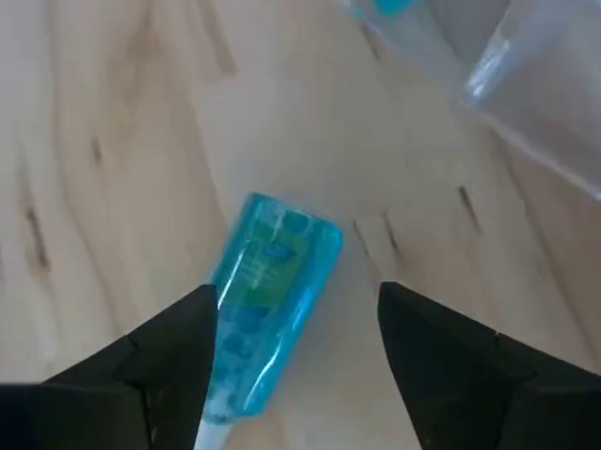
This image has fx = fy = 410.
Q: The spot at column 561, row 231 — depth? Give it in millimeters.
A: 134
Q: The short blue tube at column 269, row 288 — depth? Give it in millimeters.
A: 124
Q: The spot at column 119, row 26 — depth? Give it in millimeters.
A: 169
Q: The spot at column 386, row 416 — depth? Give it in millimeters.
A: 133
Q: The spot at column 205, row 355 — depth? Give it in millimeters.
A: 90
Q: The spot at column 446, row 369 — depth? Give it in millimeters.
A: 77
